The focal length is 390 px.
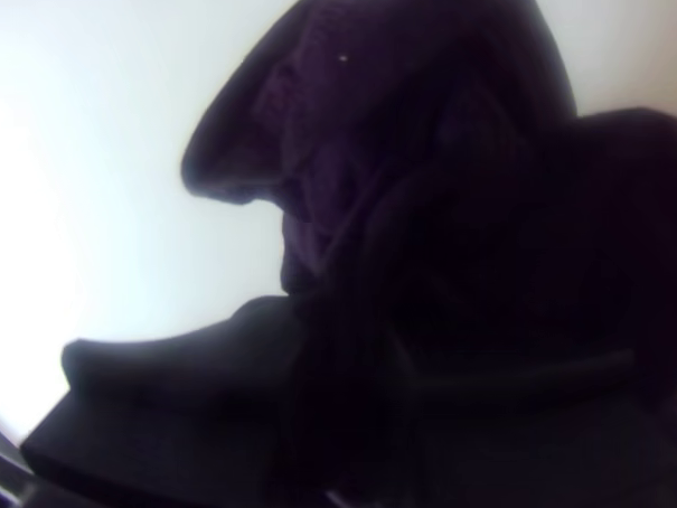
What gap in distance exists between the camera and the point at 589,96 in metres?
0.29

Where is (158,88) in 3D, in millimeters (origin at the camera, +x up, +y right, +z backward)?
(154, -178, -320)

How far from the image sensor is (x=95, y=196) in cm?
38.1

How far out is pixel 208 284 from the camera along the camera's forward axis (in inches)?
16.26

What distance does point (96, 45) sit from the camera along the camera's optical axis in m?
0.30

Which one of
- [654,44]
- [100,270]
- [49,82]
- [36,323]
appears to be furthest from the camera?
[36,323]

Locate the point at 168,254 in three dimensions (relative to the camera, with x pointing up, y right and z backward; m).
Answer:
(-0.006, -0.189, -0.400)

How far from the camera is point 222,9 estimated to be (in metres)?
0.28

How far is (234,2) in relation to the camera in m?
0.28

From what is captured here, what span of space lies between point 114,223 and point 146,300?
0.10m

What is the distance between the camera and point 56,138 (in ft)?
1.16

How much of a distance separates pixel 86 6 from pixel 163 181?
222mm

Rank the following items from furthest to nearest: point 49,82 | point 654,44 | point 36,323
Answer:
point 36,323 → point 49,82 → point 654,44

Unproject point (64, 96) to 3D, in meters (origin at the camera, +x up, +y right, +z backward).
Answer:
(0.163, -0.317, -0.329)

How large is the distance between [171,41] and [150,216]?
0.18m

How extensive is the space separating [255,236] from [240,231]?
0.056ft

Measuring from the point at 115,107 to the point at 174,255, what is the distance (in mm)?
172

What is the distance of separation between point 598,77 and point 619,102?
3.9 centimetres

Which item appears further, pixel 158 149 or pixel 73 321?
pixel 73 321

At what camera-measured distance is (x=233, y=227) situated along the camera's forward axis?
37.8cm

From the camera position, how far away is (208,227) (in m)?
0.38

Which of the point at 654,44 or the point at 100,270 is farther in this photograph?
the point at 100,270

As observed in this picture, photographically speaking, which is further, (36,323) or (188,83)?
(36,323)
